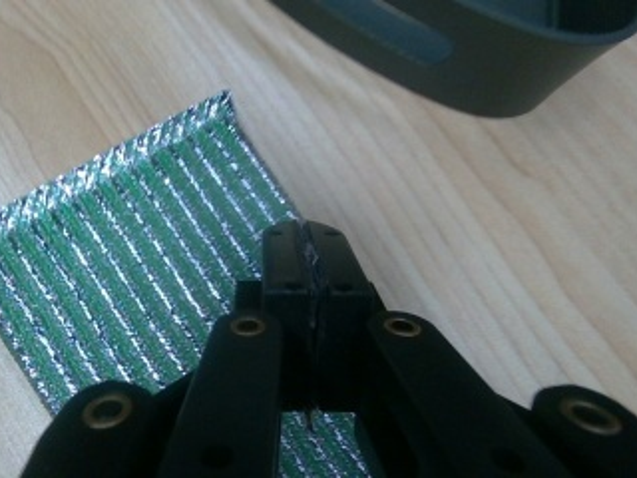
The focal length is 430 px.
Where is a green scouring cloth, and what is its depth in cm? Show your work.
Location: (102, 265)
Opposite edges: (5, 339), (279, 189)
Span in the image = √((279 − 5)² + (339 − 189)²) = 312 px
Physical span ≈ 8.8 cm
Distance = focal length × physical span ÷ span in the image = 430 × 8.8 ÷ 312 = 12.1 cm
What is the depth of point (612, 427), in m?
0.054
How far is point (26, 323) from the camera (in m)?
0.121
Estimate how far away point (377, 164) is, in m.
0.147
